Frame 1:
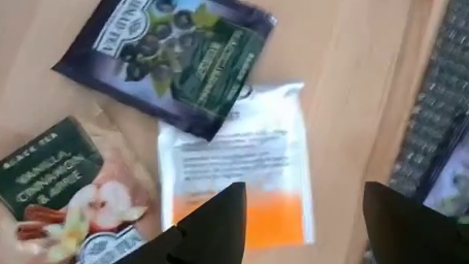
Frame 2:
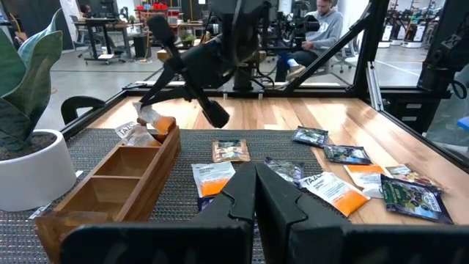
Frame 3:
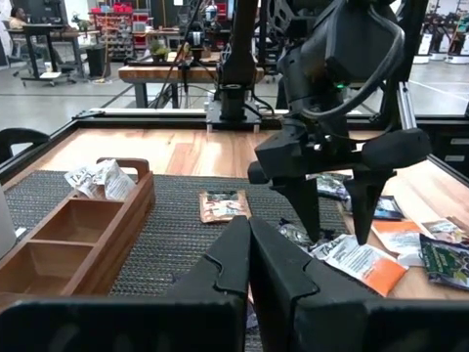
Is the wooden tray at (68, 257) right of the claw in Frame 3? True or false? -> False
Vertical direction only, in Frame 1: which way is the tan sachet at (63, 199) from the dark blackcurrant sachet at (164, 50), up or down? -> down
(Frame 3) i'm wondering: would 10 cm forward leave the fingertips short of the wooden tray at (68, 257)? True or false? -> True
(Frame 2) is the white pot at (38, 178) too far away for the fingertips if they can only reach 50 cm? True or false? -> False
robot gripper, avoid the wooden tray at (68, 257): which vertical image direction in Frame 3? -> up
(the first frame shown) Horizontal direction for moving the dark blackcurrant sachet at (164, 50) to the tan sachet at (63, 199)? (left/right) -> left
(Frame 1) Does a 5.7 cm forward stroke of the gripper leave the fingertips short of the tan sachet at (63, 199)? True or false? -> False
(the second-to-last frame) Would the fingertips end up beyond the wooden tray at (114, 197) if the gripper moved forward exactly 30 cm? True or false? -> True
